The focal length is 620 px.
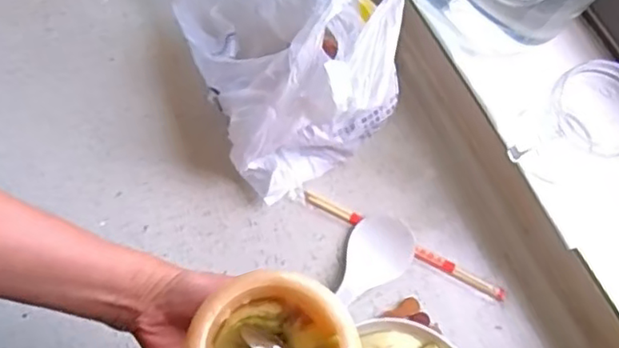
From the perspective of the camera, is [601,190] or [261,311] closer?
[261,311]

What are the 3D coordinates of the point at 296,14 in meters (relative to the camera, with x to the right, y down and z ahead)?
(-0.014, -0.166, 0.644)

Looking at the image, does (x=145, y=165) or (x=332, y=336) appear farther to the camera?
(x=145, y=165)

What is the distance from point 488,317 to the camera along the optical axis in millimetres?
662

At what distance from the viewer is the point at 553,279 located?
24.83 inches

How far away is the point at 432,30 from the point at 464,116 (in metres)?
0.10

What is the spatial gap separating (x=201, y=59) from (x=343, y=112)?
0.16 m

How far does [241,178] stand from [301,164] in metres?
0.07

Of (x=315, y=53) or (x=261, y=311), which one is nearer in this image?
(x=261, y=311)

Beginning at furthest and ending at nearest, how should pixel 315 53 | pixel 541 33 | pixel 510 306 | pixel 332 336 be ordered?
pixel 510 306
pixel 541 33
pixel 315 53
pixel 332 336

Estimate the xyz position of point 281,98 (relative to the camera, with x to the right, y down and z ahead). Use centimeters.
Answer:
(-2.6, -6.8, 55.8)

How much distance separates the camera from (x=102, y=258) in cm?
43.5

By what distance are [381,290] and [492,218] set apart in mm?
137

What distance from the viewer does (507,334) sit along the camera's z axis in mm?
660

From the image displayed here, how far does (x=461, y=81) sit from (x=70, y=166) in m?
0.43

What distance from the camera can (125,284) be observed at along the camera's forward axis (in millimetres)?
439

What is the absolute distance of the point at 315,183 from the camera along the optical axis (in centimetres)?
68.5

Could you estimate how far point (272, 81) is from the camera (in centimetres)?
60.0

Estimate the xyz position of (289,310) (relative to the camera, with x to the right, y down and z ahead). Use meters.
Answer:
(-0.013, 0.087, 0.401)

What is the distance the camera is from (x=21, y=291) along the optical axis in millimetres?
416

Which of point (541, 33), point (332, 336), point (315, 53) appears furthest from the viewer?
point (541, 33)

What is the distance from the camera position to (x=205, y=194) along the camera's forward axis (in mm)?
672

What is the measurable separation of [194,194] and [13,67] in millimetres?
260
